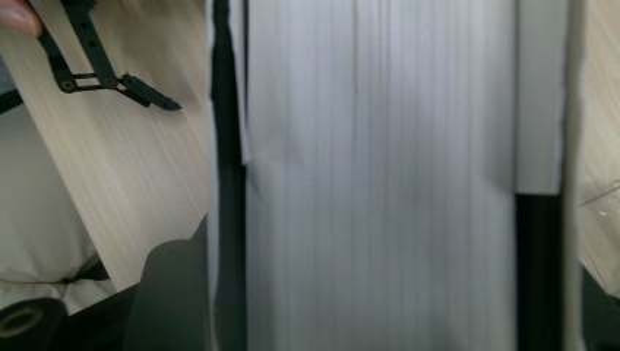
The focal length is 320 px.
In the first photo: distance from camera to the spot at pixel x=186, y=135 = 24.8 centimeters.
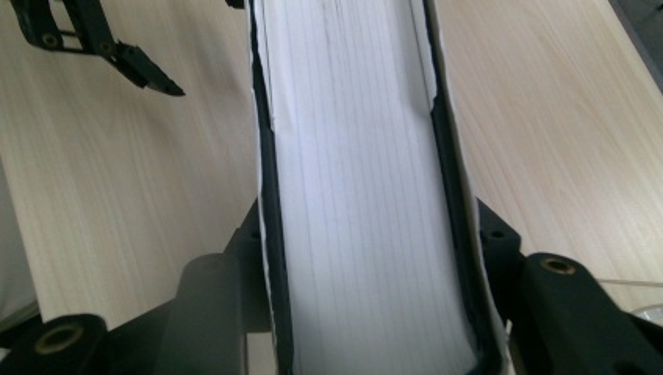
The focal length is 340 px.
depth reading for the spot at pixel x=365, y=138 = 7.8 centimeters.
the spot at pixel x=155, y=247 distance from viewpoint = 24.4 centimeters.
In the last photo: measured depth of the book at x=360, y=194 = 7.5 centimeters.
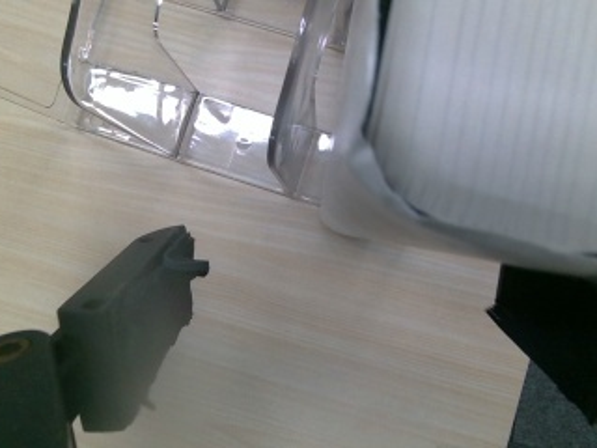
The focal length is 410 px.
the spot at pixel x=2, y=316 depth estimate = 27.8 centimeters.
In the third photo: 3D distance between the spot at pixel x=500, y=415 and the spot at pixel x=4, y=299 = 33.5 centimeters.
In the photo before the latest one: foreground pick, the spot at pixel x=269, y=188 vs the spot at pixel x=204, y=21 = The spot at pixel x=269, y=188.
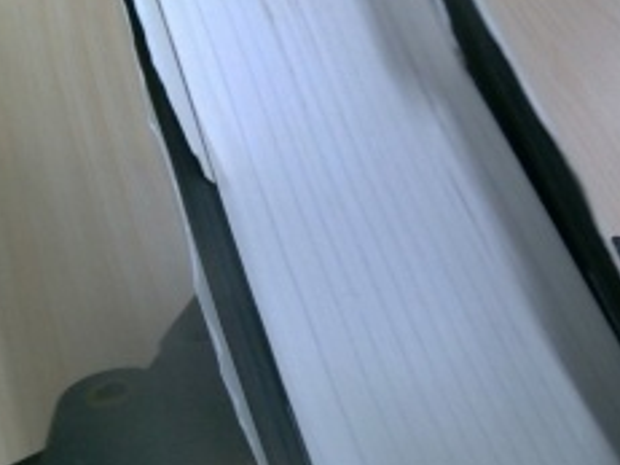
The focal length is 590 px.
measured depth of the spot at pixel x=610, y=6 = 39.2 centimeters.
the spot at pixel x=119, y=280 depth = 25.1 centimeters.
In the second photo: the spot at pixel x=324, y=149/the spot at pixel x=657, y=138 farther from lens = The spot at pixel x=657, y=138.
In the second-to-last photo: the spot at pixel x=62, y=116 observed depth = 27.6 centimeters.
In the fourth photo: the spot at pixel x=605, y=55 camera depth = 36.6 centimeters.
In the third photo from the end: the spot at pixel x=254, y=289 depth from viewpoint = 7.6 centimeters.
